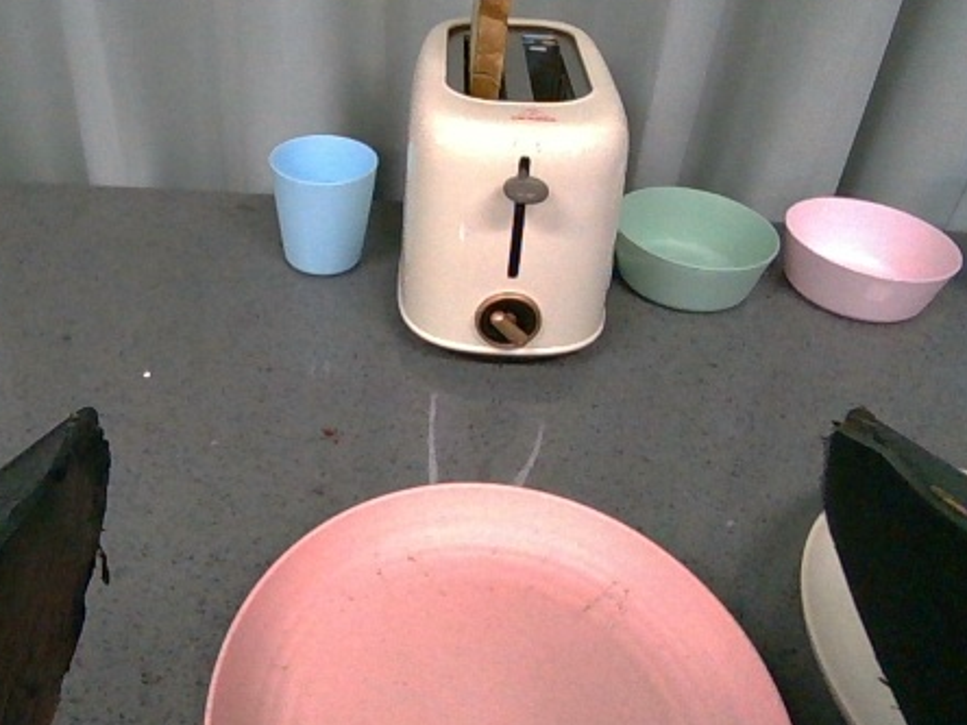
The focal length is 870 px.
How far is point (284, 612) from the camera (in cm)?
39.0
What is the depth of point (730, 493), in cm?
47.5
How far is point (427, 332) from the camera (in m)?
0.555
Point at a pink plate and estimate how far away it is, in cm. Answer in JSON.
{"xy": [460, 625], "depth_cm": 40.0}
